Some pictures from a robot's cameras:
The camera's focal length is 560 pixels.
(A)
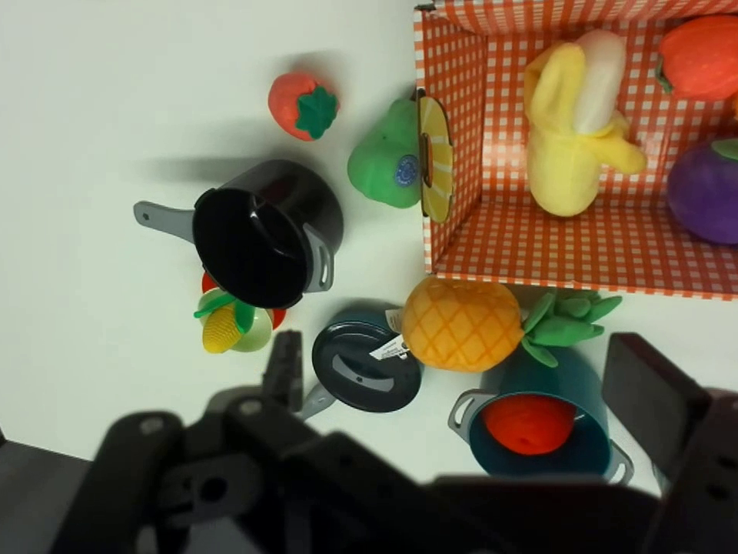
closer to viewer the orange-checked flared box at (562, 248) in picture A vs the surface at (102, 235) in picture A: the orange-checked flared box at (562, 248) in picture A
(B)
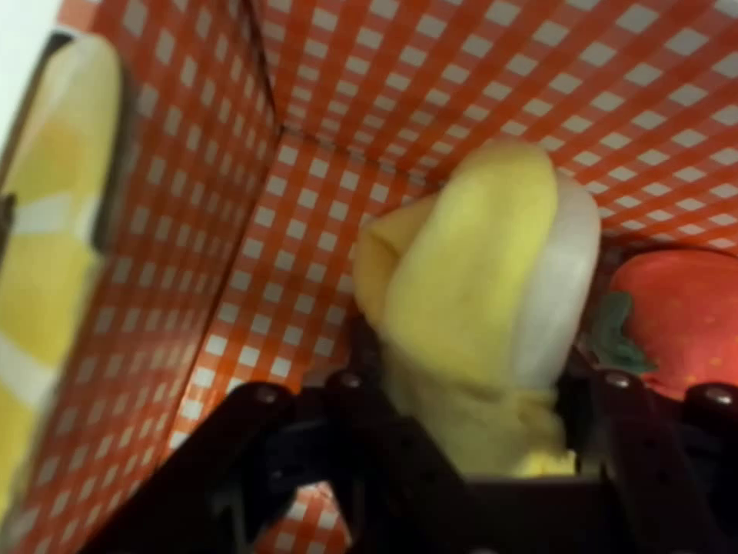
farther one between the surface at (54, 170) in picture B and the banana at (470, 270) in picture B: the banana at (470, 270) in picture B
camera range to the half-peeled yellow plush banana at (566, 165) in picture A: 38.0cm
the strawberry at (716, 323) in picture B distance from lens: 15.2cm
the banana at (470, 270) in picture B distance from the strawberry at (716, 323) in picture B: 7.8cm
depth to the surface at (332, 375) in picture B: 12.7cm
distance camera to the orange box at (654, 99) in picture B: 12.1cm
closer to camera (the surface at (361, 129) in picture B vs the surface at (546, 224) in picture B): the surface at (546, 224) in picture B
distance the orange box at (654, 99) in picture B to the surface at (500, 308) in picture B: 5.4cm
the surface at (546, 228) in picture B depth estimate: 12.1cm
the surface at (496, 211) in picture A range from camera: 45.5cm
